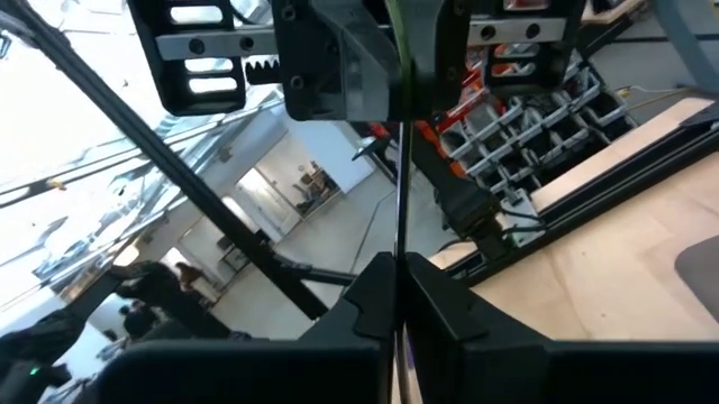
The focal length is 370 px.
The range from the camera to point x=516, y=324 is 6.3 cm.
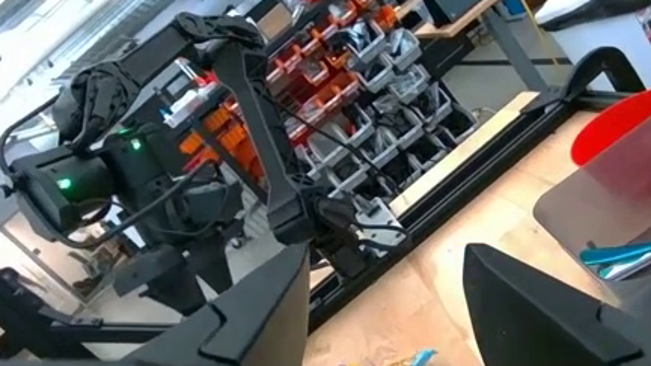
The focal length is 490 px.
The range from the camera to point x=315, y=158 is 229.8 cm.
